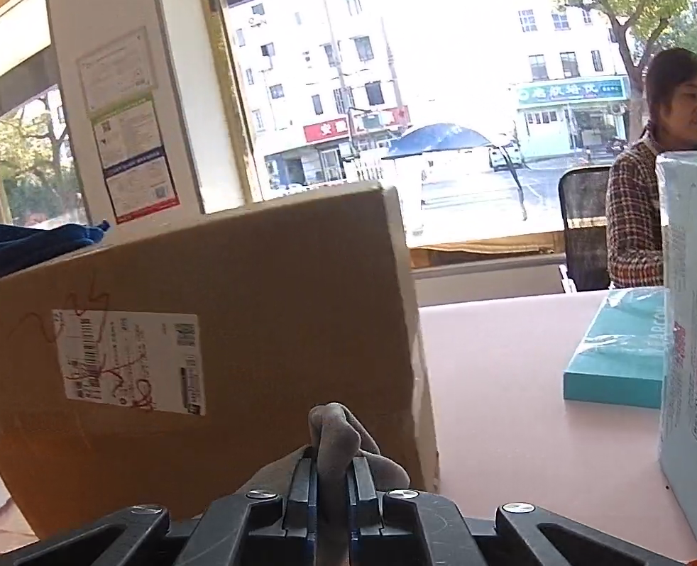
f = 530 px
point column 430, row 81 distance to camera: 3.53 m.
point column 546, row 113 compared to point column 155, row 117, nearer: Point column 155, row 117.
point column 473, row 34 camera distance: 3.35 m.
